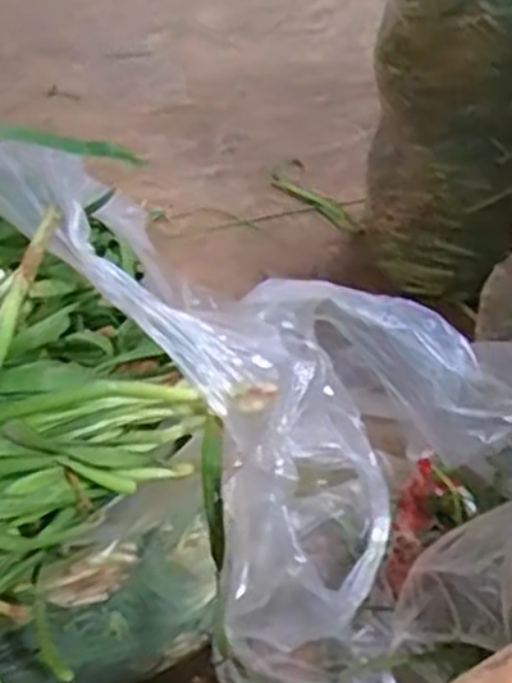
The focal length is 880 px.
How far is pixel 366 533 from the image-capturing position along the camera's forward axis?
846 mm

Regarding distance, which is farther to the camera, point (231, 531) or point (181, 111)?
point (181, 111)

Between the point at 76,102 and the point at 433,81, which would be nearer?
the point at 433,81

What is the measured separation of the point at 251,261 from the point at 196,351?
787mm

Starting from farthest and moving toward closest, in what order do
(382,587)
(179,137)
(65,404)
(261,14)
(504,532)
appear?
(261,14) > (179,137) > (382,587) > (504,532) > (65,404)

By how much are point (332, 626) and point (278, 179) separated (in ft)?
2.536

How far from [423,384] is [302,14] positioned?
110.8cm

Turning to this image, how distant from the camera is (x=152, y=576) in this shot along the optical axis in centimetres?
67.1

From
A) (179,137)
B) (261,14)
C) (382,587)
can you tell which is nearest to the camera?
(382,587)

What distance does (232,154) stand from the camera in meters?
1.416

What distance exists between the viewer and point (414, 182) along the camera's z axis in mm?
1067

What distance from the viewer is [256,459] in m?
0.766

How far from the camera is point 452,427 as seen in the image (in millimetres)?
794

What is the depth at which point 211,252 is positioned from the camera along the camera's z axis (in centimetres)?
125.6

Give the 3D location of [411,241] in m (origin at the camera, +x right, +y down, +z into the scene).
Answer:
(0.197, -0.125, 1.122)

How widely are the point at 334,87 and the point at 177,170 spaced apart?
328mm

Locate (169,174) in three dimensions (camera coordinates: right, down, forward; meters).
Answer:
(-0.133, -0.255, 1.386)

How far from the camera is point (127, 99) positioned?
1.508m

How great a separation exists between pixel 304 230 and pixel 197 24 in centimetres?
63.5

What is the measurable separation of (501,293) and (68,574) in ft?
1.575

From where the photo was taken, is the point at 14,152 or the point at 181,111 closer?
the point at 14,152

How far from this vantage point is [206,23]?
1.702 meters

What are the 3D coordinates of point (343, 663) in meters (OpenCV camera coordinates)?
(0.084, 0.309, 0.819)
